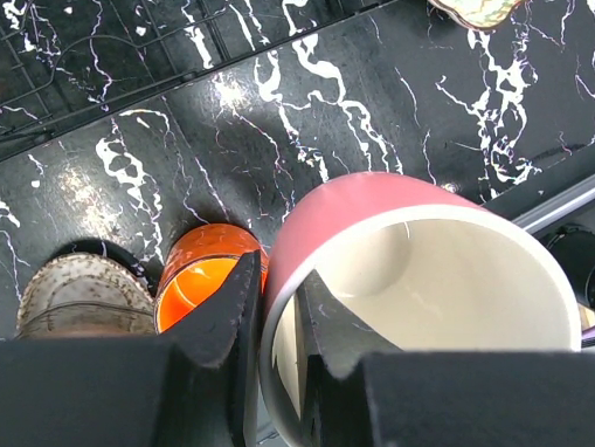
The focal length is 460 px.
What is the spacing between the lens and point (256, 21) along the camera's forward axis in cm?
33.3

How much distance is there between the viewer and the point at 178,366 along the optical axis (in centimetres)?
4.1

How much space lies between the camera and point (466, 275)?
0.160 m

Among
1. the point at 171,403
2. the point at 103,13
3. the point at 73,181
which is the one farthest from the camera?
the point at 73,181

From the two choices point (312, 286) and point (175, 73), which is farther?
point (175, 73)

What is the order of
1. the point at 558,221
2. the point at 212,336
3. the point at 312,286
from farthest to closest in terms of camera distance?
1. the point at 558,221
2. the point at 312,286
3. the point at 212,336

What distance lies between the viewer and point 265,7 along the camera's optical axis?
33.1cm

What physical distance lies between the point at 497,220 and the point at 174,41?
287mm

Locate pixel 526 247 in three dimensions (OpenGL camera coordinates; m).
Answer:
(0.056, -0.006, -0.112)

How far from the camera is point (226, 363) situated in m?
0.067

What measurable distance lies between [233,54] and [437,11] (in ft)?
0.553

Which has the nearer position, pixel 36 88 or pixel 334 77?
pixel 36 88

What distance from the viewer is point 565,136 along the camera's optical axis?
16.52 inches

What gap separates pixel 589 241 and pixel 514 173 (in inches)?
3.35

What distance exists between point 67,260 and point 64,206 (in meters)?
0.041

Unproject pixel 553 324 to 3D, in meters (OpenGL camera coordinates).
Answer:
(0.068, -0.027, -0.123)

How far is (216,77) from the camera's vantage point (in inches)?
13.30

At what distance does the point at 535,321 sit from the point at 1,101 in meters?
0.348

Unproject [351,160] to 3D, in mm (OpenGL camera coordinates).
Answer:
(45, 52, -380)

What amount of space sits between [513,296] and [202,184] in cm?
26.6

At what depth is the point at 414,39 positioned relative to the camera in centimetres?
36.3

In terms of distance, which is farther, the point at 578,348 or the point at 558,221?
the point at 558,221

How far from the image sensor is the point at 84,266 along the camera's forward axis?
34.3 cm
